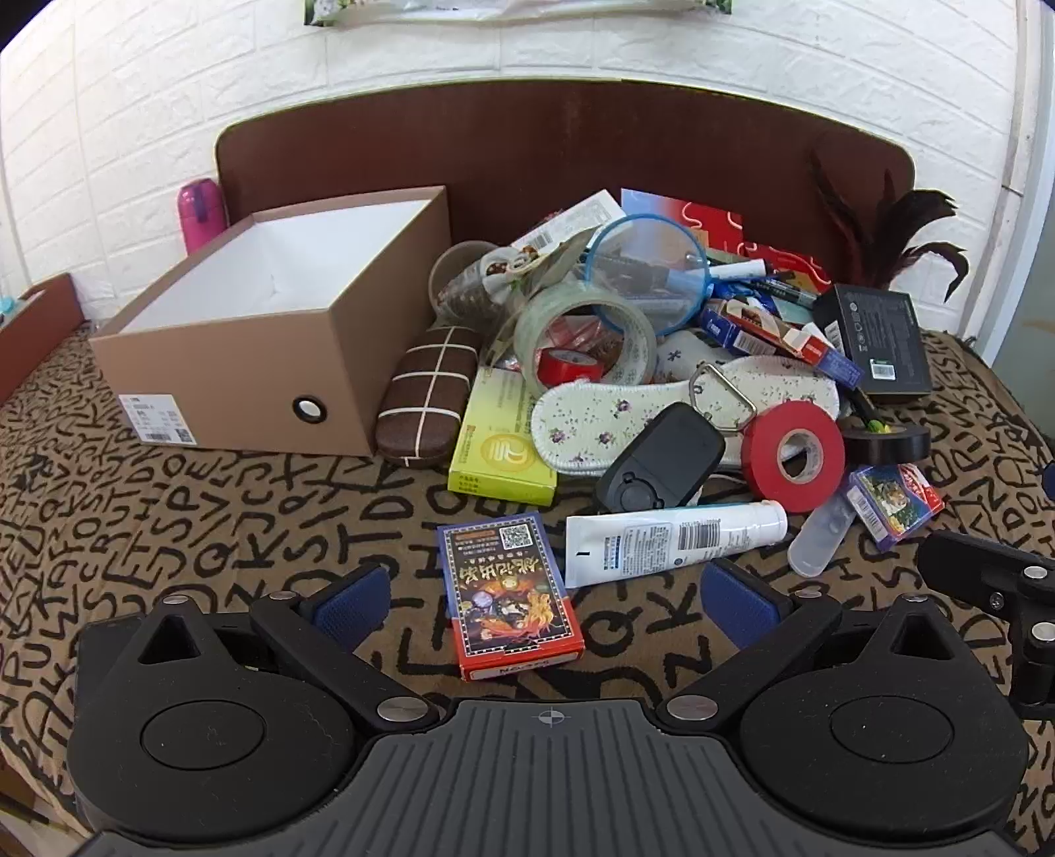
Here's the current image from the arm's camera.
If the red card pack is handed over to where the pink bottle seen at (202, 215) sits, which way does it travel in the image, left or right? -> left
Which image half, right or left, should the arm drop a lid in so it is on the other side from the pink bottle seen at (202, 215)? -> right
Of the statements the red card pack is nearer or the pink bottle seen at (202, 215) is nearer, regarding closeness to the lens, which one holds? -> the red card pack is nearer
